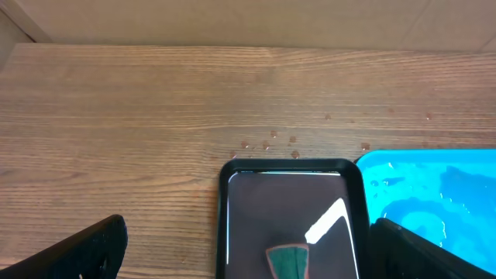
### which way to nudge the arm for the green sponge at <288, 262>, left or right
Right

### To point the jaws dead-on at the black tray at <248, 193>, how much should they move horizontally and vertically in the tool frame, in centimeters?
0.1 centimeters right, 15.4 centimeters down

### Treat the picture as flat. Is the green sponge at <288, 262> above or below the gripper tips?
Below

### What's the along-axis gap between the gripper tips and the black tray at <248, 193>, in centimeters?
21.9 centimeters

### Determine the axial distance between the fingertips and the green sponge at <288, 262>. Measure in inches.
5.3 inches

